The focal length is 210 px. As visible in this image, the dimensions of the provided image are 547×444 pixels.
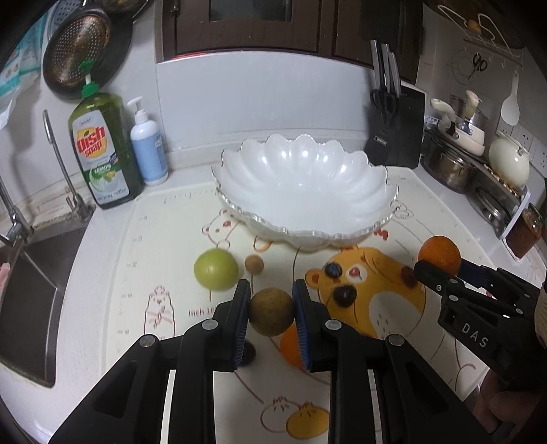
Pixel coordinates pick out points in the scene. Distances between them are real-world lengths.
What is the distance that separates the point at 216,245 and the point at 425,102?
2.317 feet

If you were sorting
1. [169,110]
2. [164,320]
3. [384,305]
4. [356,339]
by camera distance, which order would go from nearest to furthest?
[356,339] < [164,320] < [384,305] < [169,110]

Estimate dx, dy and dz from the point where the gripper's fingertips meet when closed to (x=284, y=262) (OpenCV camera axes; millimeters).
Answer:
(17, 4, 134)

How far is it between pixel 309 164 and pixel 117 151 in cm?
36.6

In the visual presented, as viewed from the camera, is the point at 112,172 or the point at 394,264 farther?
the point at 112,172

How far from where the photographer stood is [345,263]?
0.867 ft

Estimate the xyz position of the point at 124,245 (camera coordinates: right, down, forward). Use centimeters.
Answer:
(-22.8, 2.1, 27.0)

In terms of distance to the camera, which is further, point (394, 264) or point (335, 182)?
point (335, 182)

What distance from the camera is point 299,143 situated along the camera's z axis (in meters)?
0.397

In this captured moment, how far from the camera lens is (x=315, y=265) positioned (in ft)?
0.858

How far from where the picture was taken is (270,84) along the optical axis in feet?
1.205

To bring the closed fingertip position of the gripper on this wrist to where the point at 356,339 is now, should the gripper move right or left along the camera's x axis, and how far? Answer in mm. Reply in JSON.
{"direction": "right", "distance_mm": 31}

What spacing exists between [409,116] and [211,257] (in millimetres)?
515

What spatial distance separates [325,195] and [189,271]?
25.5 centimetres

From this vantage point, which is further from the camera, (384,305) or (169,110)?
(169,110)

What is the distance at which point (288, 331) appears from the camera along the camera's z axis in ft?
0.572

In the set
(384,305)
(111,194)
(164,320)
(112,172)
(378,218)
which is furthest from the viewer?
(111,194)

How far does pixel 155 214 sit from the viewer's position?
0.321m

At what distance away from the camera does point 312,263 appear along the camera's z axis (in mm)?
264

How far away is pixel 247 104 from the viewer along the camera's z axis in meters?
0.390

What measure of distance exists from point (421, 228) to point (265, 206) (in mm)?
292

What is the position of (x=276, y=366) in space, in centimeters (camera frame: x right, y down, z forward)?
(0.5, 13.0, 17.4)

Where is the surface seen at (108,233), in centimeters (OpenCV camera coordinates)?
(-28.3, 0.3, 28.6)

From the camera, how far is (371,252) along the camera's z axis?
279 mm

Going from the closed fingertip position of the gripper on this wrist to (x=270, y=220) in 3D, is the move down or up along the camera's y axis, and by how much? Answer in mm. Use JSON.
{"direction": "up", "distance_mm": 52}

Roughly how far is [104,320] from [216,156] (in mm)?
391

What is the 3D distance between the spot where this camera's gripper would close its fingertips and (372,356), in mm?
80
